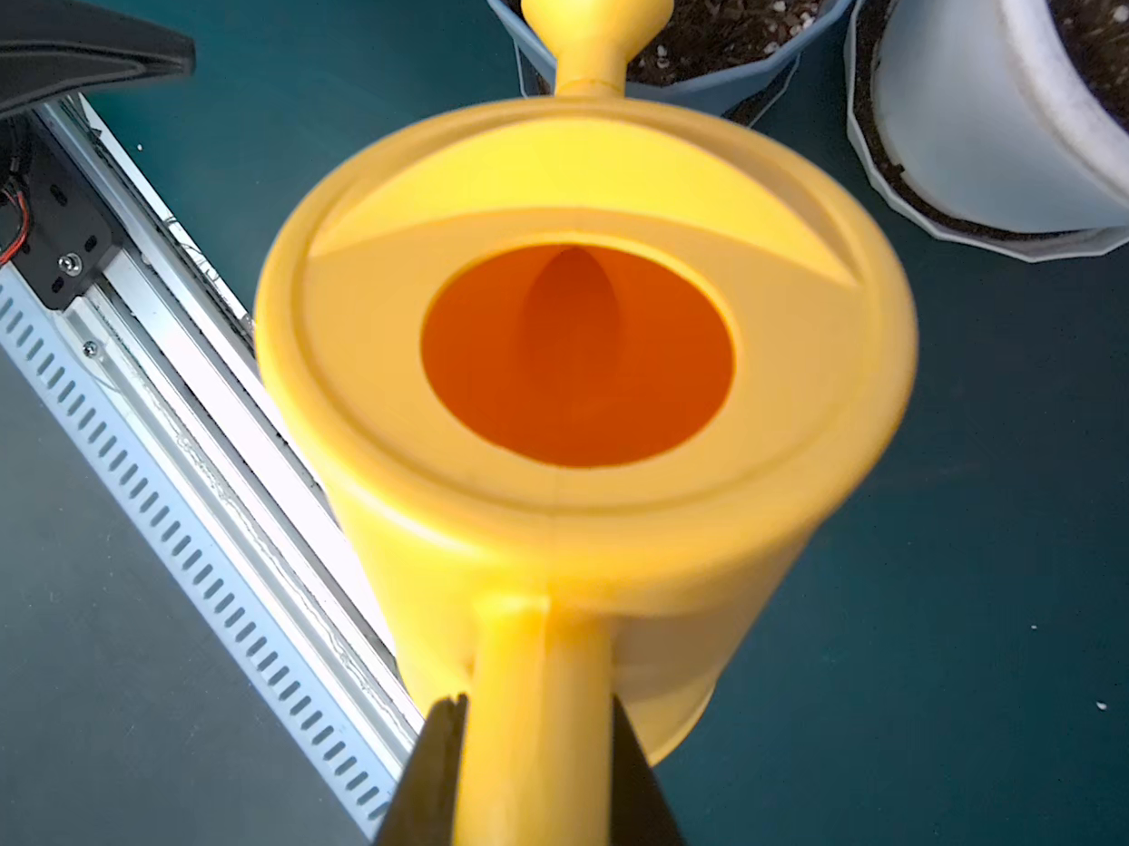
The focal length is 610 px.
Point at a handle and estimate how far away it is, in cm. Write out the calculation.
Position in the image: (534, 769)
Opposite edges: (460, 783), (610, 787)
Span in the image = √((610 - 460)² + (787 - 783)²) = 150 px
Actual span ≈ 1.4 cm
Distance from the camera = focal length × actual span / span in the image = 610 × 1.4 / 150 = 5.7 cm
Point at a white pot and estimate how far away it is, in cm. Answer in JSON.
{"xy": [1006, 145], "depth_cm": 22.2}
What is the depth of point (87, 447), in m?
0.398
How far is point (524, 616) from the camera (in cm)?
6.2
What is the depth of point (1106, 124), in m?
0.154
